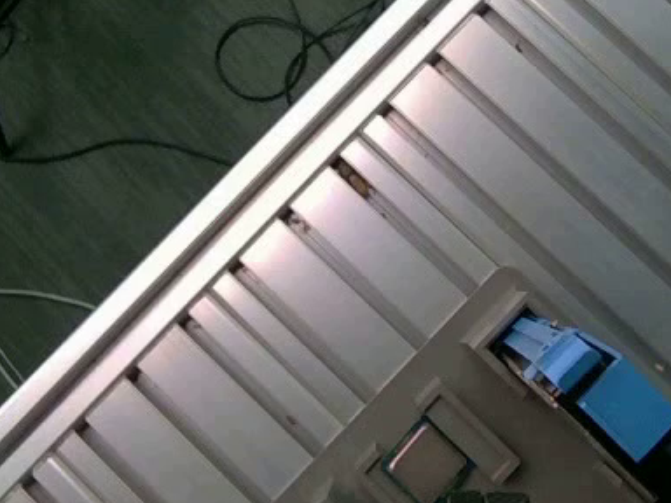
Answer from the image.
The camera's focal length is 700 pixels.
Which is the far one, the spot at column 467, row 93 or the spot at column 250, row 116?
spot at column 250, row 116

Looking at this photo, what's the depth of the spot at column 276, row 152 (cm)?
38

What's nearer the camera in this picture, the spot at column 359, row 491 or the spot at column 7, row 46?
spot at column 359, row 491

Give the depth of the spot at column 228, row 348 relative to the camera. Report lengths in cm.
38

In this picture, how far from the camera is the spot at column 194, row 491 (cm)?
38

